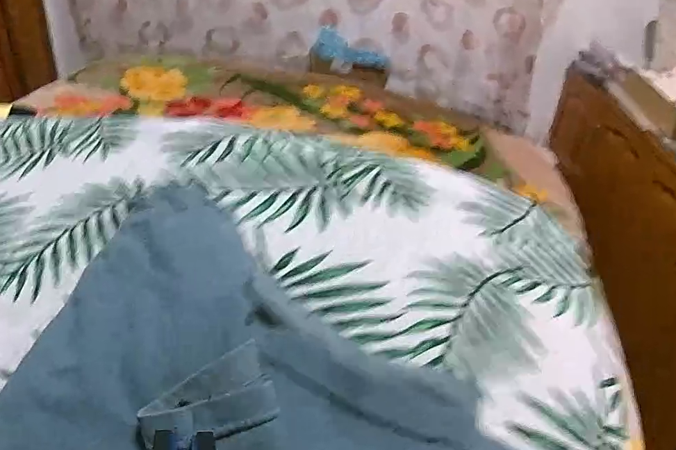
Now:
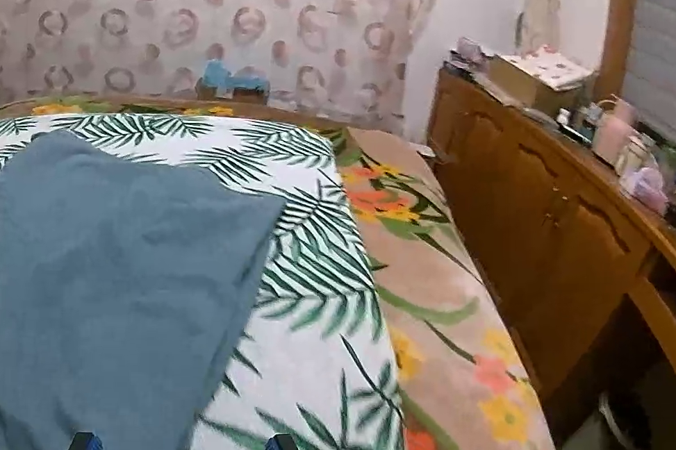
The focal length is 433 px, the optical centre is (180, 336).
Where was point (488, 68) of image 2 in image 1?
[623, 81]
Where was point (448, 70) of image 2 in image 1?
[577, 71]
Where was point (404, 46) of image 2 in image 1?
[534, 37]
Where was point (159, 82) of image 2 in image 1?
[267, 45]
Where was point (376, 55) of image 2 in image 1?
[505, 42]
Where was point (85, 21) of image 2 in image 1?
out of view
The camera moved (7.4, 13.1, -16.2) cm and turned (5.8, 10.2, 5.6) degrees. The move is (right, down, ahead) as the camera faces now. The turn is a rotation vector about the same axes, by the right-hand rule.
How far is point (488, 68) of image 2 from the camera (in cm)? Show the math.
Same point in image 1: (623, 81)
Lens distortion: too large to triangulate
Estimated depth ~ 120.1 cm
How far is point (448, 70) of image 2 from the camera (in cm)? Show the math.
Same point in image 1: (577, 71)
Lens distortion: too large to triangulate
Estimated depth ~ 148.2 cm
